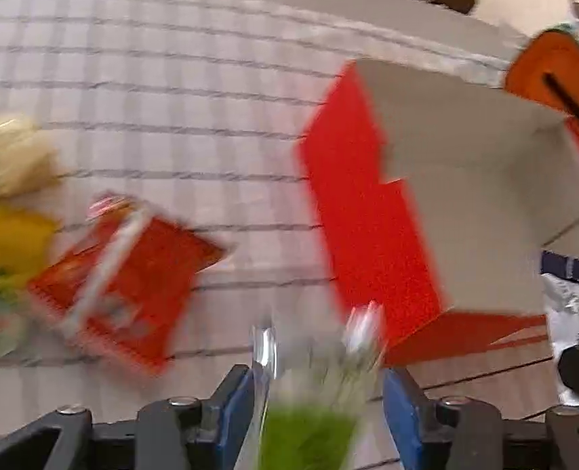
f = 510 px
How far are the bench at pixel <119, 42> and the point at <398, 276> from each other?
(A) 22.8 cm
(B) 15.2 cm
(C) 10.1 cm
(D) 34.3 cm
D
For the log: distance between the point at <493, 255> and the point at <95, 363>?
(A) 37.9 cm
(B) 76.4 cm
A
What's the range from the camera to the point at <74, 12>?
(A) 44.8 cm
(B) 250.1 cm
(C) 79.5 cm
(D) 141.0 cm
A
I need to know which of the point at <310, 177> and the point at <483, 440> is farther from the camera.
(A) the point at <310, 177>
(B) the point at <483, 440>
A
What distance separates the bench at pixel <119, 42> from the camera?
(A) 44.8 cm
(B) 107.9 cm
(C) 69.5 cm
A
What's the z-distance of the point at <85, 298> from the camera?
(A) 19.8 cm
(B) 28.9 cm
B
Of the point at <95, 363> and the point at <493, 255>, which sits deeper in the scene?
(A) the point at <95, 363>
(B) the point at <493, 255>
B
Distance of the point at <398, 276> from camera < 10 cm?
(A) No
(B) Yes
A
